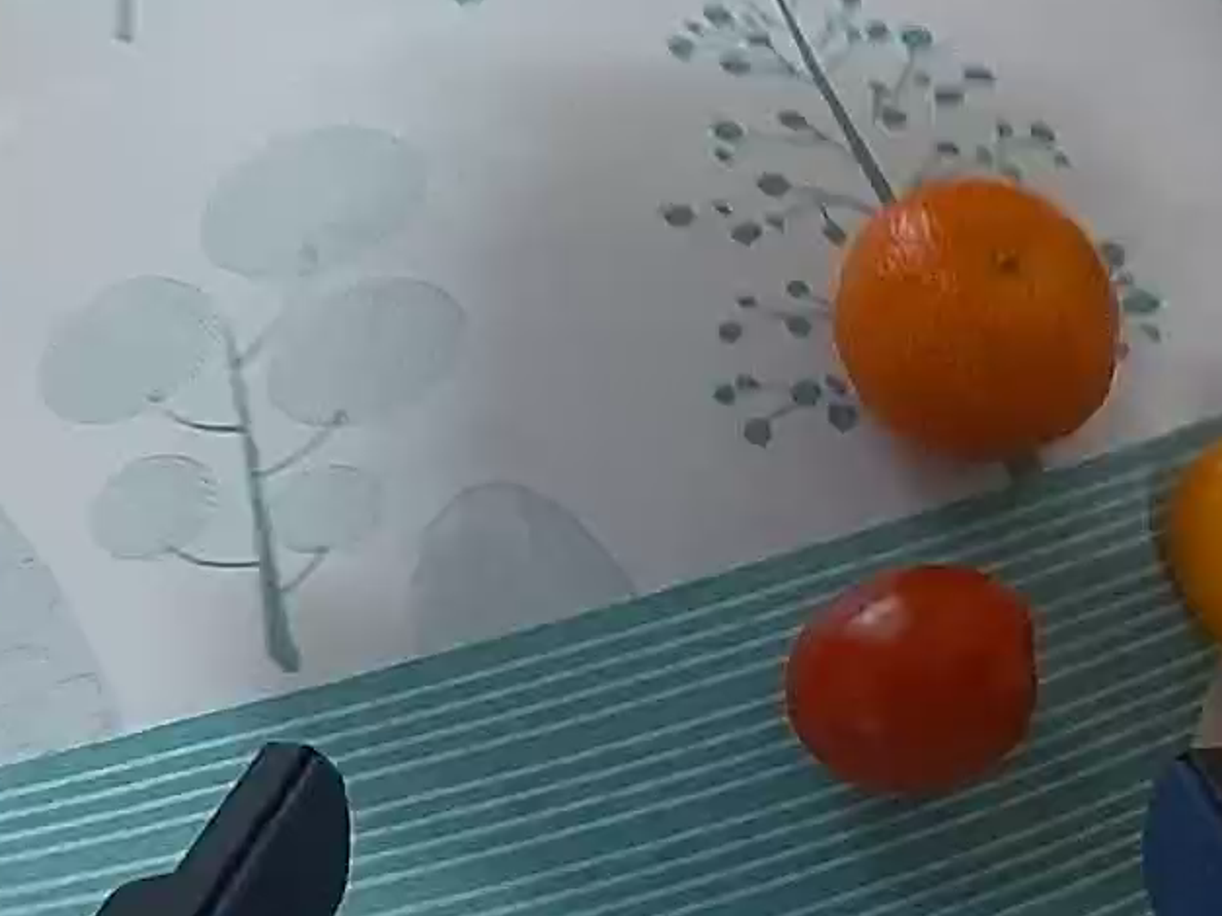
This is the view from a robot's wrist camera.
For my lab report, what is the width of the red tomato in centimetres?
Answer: 3.6 cm
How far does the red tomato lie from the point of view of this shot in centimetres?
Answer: 16.2 cm
